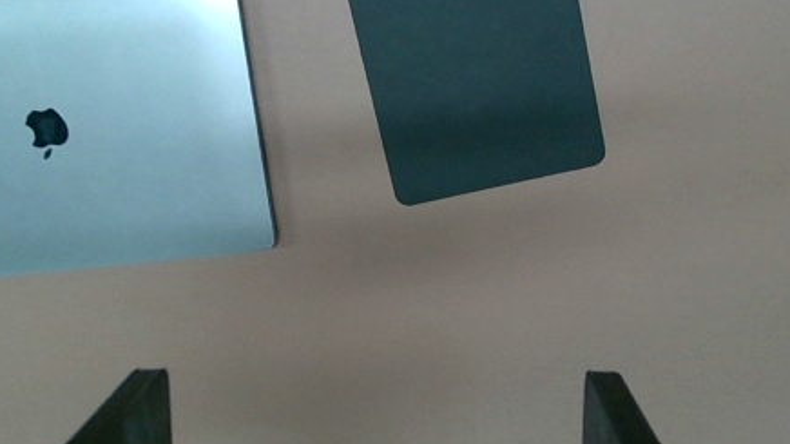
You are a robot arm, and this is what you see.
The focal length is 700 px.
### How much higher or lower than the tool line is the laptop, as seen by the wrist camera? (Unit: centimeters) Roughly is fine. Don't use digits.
Three centimetres up

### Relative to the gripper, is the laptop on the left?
Yes

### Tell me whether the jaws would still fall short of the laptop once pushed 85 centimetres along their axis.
No

